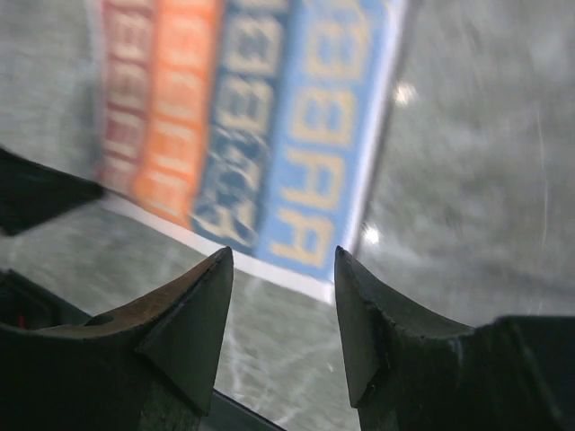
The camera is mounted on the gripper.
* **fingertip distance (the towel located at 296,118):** 11.4 cm
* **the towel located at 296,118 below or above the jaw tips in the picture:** above
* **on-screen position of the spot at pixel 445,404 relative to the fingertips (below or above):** below
